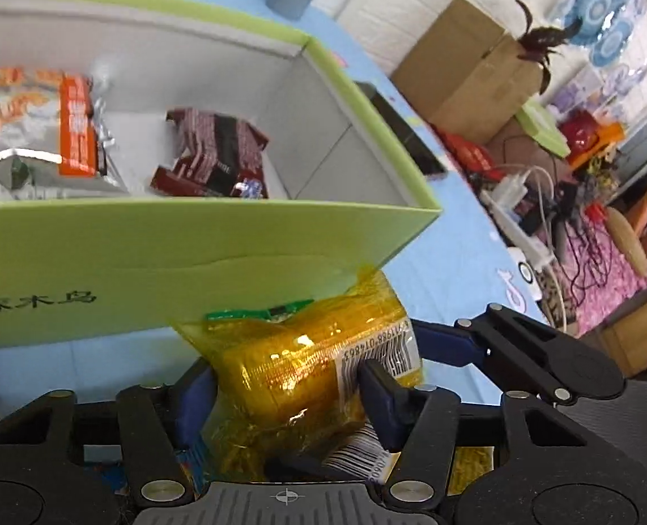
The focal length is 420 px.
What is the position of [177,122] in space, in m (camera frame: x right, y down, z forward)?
(-0.093, -0.091, 0.249)

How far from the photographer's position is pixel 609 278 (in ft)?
3.80

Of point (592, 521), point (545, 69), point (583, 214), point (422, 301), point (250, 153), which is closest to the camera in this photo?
point (592, 521)

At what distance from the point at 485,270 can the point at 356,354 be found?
0.996ft

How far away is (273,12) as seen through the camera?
0.52 metres

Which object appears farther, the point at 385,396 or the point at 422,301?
the point at 422,301

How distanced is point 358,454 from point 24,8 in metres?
0.26

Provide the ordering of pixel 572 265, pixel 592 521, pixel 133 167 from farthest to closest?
1. pixel 572 265
2. pixel 133 167
3. pixel 592 521

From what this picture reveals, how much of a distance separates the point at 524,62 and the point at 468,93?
0.468 ft

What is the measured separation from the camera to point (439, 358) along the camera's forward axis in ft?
0.65

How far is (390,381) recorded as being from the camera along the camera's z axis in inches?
4.61

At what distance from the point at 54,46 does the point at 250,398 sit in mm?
211

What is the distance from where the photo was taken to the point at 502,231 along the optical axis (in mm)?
715

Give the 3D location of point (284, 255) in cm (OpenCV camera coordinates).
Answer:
(-1.6, -0.3, 17.2)

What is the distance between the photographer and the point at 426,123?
0.80m

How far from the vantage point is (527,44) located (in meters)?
0.71

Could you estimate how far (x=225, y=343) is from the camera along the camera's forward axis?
13.3 centimetres

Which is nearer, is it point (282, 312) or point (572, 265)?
point (282, 312)

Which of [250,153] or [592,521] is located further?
[250,153]

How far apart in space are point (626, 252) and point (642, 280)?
224 millimetres

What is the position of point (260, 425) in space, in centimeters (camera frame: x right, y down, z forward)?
(-2.0, 5.3, 12.8)

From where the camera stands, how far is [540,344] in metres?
0.18

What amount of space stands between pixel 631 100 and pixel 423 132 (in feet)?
5.28
